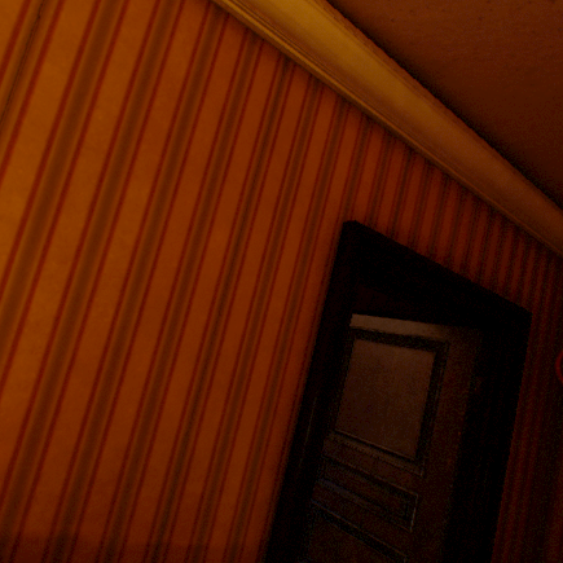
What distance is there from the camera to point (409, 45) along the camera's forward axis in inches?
72.1

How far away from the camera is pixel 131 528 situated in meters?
1.39

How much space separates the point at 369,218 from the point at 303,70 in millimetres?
702

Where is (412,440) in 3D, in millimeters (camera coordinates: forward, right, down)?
(2771, 904, 1103)

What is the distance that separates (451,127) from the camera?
2.18m

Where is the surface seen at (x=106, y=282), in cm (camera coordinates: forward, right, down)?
(136, -56, 1)

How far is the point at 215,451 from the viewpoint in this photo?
1557 millimetres

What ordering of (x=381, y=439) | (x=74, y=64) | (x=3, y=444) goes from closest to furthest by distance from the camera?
(x=3, y=444)
(x=74, y=64)
(x=381, y=439)

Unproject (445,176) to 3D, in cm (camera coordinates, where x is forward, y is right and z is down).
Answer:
(232, 92, -58)

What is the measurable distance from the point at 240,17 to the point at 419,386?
7.89 ft

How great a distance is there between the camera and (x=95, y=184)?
135 centimetres

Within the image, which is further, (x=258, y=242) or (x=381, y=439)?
(x=381, y=439)

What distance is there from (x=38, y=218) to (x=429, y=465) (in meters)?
2.60

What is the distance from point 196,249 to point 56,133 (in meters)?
0.54

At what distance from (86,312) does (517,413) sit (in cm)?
277

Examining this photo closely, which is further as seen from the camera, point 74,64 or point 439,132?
point 439,132

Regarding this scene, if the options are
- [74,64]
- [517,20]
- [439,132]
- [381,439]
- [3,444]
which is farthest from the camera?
[381,439]

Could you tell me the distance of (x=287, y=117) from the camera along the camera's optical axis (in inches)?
69.0

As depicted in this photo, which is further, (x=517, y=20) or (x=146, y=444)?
(x=517, y=20)

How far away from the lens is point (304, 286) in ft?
5.87

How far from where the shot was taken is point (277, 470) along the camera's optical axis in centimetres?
170

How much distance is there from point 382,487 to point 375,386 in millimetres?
706

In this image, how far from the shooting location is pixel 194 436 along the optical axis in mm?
1513
